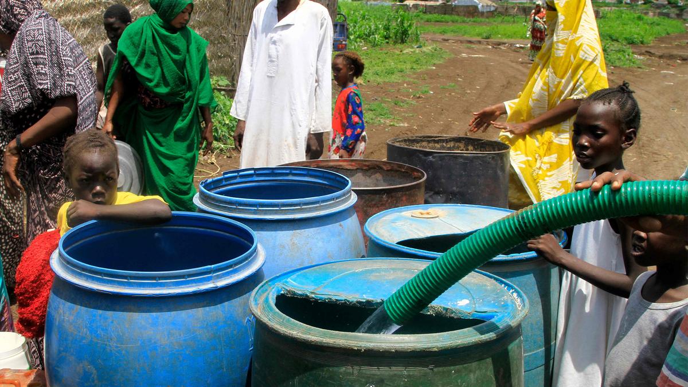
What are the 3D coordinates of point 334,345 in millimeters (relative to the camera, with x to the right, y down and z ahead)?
(-23, 370, 1586)

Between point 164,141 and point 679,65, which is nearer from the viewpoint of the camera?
point 164,141

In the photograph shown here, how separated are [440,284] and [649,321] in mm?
811

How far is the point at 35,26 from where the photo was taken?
3.29 metres

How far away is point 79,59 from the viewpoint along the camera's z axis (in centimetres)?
345

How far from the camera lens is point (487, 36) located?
26016 mm

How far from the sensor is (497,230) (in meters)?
1.65

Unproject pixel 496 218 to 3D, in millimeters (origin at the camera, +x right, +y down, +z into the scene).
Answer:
(659, 109, 2818)

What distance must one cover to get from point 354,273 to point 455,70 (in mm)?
14436

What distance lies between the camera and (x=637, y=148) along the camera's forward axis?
359 inches

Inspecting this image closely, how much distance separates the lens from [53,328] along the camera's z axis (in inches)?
79.5

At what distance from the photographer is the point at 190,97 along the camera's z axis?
4.61 meters

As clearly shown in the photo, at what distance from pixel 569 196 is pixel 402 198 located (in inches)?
62.1

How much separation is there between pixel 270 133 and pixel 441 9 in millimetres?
38212

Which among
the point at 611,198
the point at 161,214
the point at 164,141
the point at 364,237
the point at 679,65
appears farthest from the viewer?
the point at 679,65

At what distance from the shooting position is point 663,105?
1241 cm

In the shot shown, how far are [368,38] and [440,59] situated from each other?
3490mm

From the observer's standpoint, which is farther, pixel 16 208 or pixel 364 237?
pixel 16 208

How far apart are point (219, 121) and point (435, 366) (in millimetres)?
6763

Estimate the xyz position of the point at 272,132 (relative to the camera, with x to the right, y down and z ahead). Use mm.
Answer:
(-482, -407, 4359)

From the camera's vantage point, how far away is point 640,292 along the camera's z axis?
83.1 inches

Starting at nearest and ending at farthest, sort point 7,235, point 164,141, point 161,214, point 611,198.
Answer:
1. point 611,198
2. point 161,214
3. point 7,235
4. point 164,141

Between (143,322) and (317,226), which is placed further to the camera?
(317,226)
